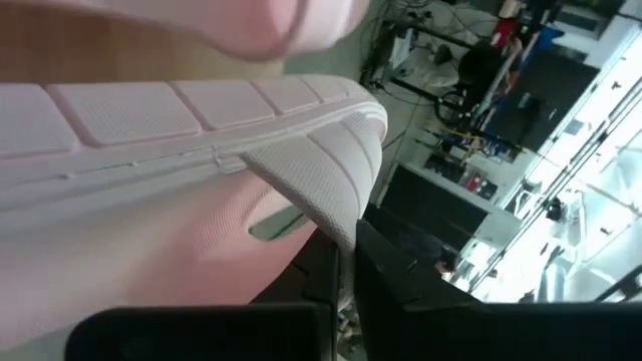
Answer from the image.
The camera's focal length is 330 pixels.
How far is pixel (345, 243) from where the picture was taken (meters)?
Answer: 0.09
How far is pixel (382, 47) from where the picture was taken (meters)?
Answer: 2.80
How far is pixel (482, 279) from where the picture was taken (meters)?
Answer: 4.32
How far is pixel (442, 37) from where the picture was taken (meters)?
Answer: 2.71
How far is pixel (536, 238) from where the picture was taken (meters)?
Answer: 4.02
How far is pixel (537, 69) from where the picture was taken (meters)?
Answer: 2.40
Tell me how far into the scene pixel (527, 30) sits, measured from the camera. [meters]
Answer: 2.50
